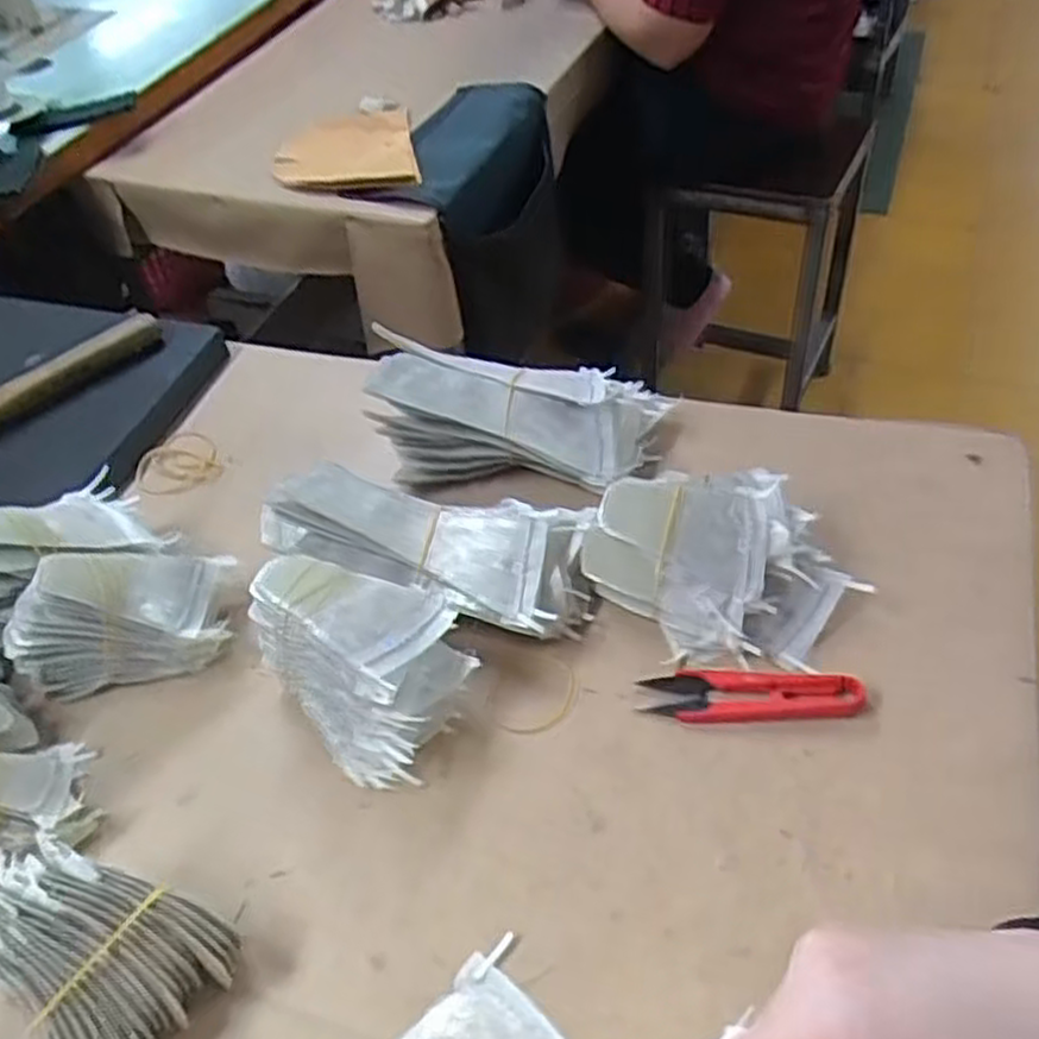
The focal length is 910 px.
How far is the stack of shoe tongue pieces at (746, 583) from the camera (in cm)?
51.9
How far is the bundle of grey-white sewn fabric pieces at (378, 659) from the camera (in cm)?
49.3
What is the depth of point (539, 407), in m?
0.578
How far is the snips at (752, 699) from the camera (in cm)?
48.6
